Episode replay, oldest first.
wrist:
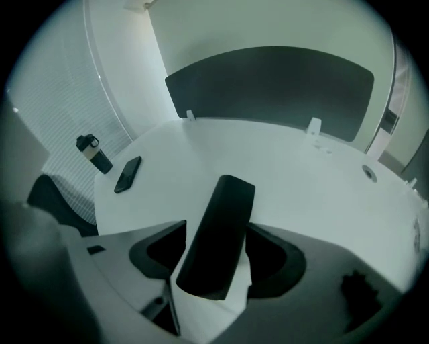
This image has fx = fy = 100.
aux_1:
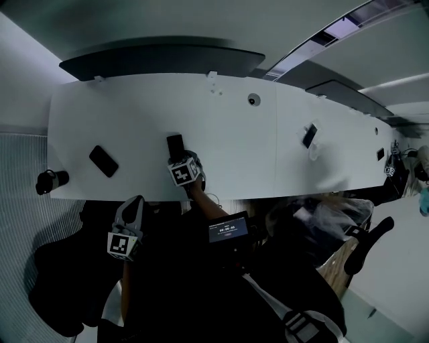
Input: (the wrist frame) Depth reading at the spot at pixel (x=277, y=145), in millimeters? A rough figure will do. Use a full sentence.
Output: The spot at pixel (x=277, y=145) appears at a camera distance of 244 mm.
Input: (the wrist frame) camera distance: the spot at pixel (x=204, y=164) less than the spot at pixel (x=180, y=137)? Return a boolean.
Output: true
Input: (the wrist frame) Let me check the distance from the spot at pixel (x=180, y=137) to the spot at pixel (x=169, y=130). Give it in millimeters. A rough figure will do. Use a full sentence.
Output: As the crow flies, the spot at pixel (x=180, y=137) to the spot at pixel (x=169, y=130) is 164 mm.
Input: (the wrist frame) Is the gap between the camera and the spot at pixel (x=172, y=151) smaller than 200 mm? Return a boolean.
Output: false
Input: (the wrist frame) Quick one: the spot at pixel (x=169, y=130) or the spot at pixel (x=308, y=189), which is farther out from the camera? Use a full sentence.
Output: Between the spot at pixel (x=308, y=189) and the spot at pixel (x=169, y=130), the greater distance from the camera belongs to the spot at pixel (x=169, y=130).
